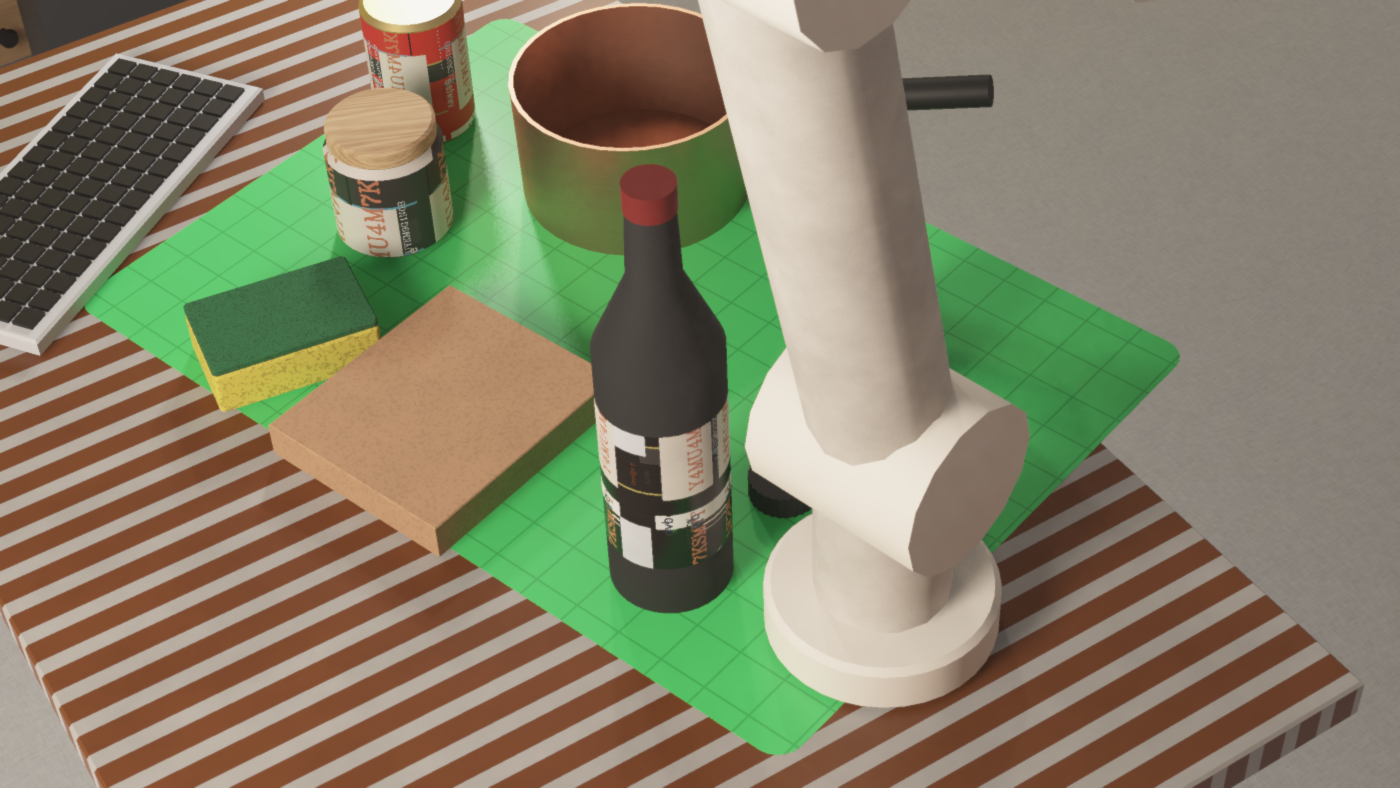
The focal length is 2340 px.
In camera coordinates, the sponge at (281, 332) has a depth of 5.0 feet.
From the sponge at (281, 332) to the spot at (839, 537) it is 1.4 feet.
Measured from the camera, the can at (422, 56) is 5.5 feet away.
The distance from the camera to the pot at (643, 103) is 5.7 feet.
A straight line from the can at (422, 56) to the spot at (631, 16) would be 0.5 feet long.
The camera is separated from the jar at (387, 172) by 5.2 feet.
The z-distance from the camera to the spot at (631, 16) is 5.5 feet.
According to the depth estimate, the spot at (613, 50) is 5.6 feet from the camera.
